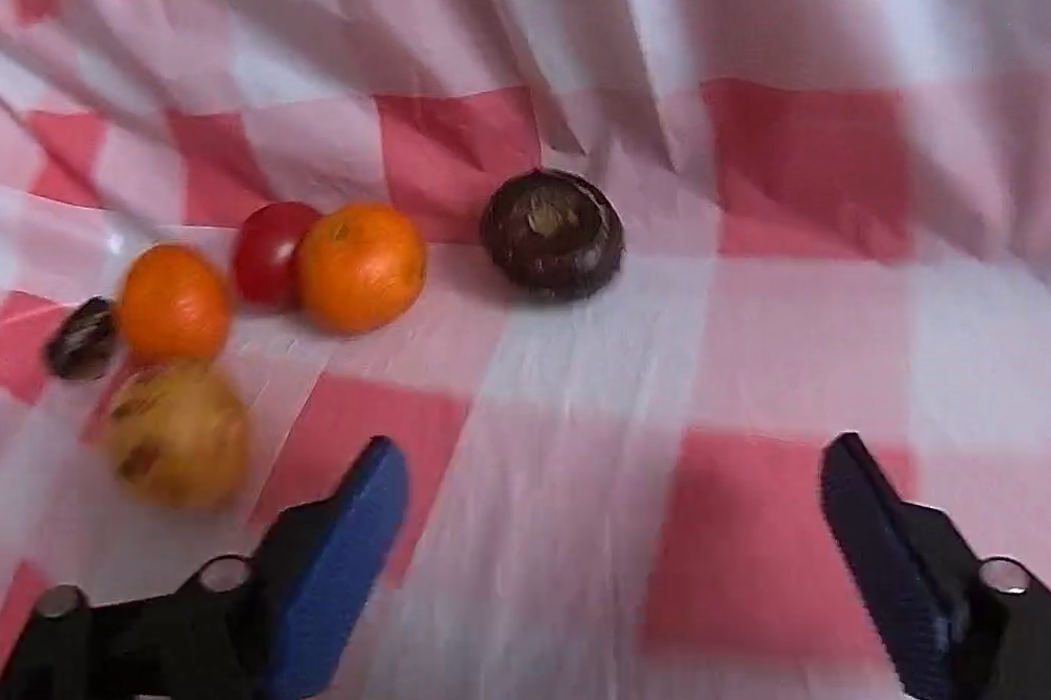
**Do you know how wide the dark round fruit at column 550, row 231 is? Reply in plain English.**
For the dark round fruit at column 550, row 231, the width is 4.2 cm.

**How far away does the red fruit at column 266, row 249 sit from the point where this was shot? Reply in plain English.**
Relative to the camera, the red fruit at column 266, row 249 sits at a depth of 19.5 cm.

